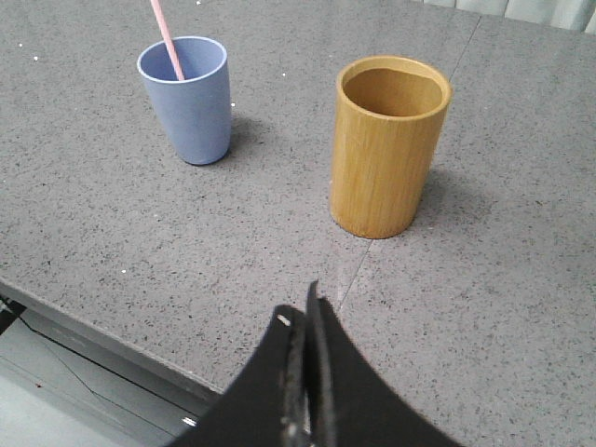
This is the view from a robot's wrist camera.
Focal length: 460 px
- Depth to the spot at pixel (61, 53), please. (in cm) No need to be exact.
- about 63 centimeters
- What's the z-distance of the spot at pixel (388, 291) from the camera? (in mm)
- about 368 millimeters
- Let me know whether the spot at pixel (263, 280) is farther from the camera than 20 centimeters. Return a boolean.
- true
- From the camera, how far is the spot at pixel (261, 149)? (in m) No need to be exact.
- about 0.49 meters
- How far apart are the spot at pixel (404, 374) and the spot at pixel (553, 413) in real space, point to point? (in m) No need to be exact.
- about 0.10 meters
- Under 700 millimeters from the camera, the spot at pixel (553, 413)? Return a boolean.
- true
